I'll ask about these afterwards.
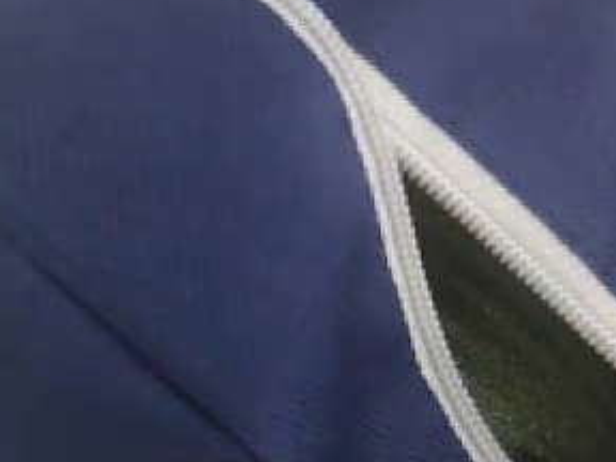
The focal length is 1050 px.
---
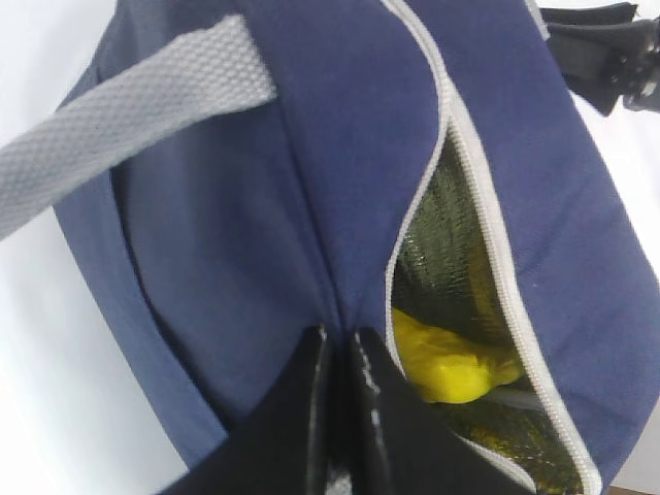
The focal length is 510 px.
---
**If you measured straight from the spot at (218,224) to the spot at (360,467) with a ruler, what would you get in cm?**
6.2

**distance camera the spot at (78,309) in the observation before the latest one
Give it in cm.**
9.7

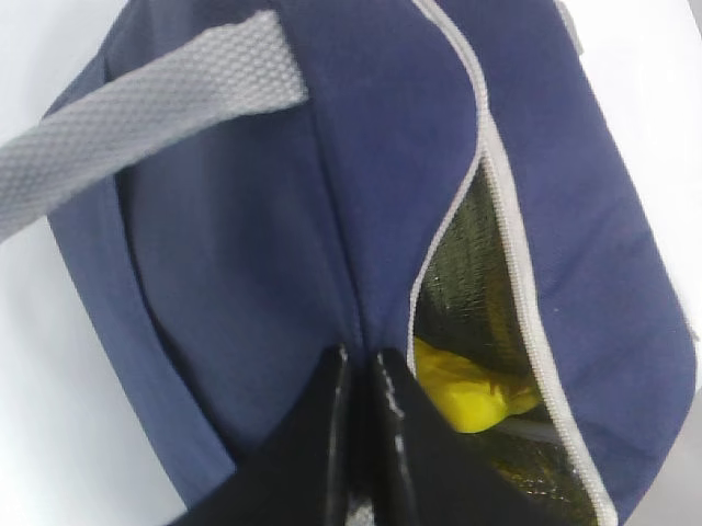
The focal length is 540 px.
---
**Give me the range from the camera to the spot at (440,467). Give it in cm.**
7.3

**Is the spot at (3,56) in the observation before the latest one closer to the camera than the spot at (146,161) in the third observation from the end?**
no

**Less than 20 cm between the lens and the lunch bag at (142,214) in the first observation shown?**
yes

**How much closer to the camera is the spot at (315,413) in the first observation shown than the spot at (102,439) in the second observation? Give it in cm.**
14.2

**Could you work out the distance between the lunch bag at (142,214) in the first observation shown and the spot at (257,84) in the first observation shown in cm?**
2.2

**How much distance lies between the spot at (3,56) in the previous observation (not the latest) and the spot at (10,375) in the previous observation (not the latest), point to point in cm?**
16.2

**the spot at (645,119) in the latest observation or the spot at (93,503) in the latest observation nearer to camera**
spot at (93,503) in the latest observation

